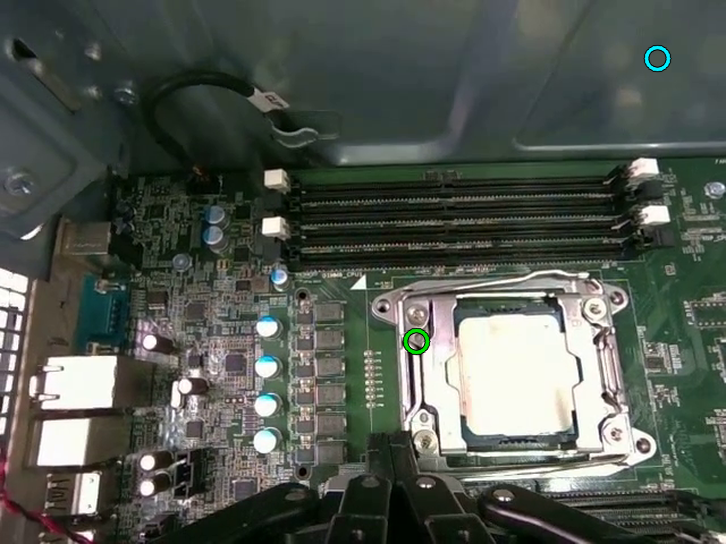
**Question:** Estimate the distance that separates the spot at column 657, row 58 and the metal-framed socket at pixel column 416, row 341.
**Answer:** I get 12.4 cm.

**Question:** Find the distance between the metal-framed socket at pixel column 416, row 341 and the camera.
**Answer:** Estimated at 17.4 cm.

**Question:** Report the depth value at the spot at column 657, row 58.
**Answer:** The depth is 14.2 cm.

